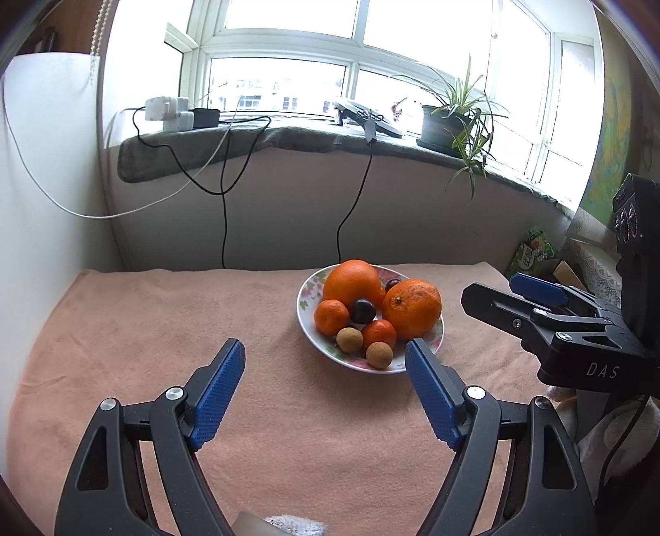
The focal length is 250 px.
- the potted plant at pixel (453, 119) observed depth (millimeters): 438
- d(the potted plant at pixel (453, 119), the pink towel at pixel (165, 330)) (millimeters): 661
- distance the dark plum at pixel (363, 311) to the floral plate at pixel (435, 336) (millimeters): 97
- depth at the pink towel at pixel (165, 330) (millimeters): 255
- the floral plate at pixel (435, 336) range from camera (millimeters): 270
